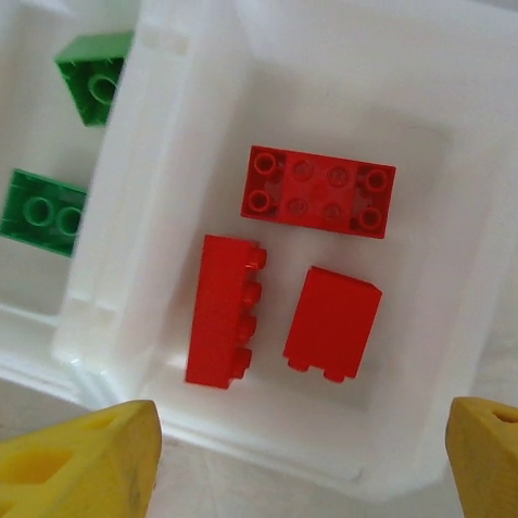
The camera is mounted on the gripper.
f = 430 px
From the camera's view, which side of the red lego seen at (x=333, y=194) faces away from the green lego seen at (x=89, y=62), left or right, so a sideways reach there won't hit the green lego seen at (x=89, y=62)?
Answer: right
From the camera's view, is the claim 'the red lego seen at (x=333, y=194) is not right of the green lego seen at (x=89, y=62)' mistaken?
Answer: yes
